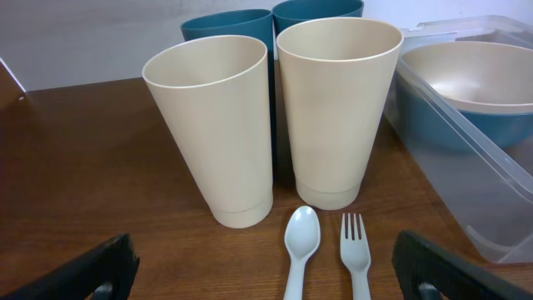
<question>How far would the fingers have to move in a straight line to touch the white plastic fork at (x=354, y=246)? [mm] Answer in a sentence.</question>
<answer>The white plastic fork at (x=354, y=246) lies roughly 177 mm from the fingertips.</answer>
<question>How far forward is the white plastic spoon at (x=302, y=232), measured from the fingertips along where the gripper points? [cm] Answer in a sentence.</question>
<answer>The remaining forward travel before the fingers are even with the white plastic spoon at (x=302, y=232) is 12.6 cm.</answer>
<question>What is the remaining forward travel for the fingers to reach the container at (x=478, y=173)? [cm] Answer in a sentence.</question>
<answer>Looking down the gripper's axis, the fingertips are behind the container at (x=478, y=173) by 10.8 cm.</answer>
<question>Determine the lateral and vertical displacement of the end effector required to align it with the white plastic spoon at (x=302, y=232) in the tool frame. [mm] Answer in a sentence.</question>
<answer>To line the gripper up with the white plastic spoon at (x=302, y=232) in its own frame, it should move 34 mm to the right and 111 mm down.</answer>
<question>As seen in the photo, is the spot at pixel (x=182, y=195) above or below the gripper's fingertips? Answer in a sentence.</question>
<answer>The spot at pixel (x=182, y=195) appears above the gripper's fingertips in the photo.</answer>
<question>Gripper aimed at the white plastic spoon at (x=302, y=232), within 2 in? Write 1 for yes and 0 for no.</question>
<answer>0</answer>
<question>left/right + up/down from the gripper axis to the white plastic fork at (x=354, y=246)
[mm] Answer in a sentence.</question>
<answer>To line the gripper up with the white plastic fork at (x=354, y=246) in its own frame, it should move 79 mm to the right and 113 mm down.</answer>
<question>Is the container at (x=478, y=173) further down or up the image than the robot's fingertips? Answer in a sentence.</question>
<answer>In the image, the container at (x=478, y=173) appears further up.</answer>
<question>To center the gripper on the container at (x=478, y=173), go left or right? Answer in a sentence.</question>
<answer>To bring the tool in line with the container at (x=478, y=173), nudge it right.</answer>
